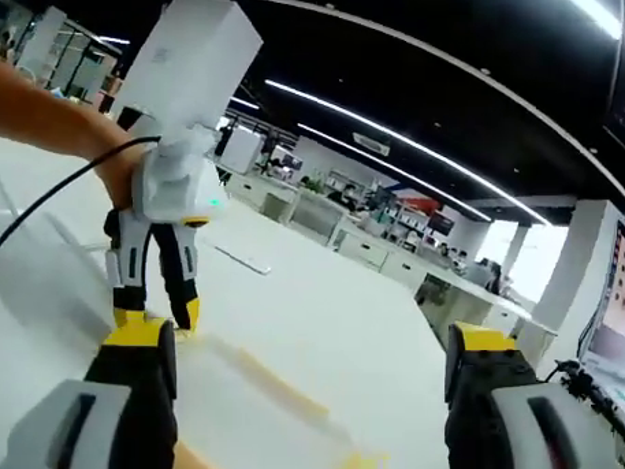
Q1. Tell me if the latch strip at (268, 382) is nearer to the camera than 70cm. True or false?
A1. True

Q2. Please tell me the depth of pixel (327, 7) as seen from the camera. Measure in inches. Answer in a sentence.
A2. From the viewpoint of this photo, pixel (327, 7) is 87.8in away.

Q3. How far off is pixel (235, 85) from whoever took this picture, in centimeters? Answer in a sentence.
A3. Looking through the camera, pixel (235, 85) is about 354.9cm away.

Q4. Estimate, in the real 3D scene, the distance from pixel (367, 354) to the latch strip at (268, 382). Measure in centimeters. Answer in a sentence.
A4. A straight line from pixel (367, 354) to the latch strip at (268, 382) would be 22.2cm long.

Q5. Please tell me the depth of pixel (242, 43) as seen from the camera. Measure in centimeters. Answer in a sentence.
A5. Pixel (242, 43) sits 313.8cm from the camera.

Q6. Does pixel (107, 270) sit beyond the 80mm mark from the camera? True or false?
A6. True

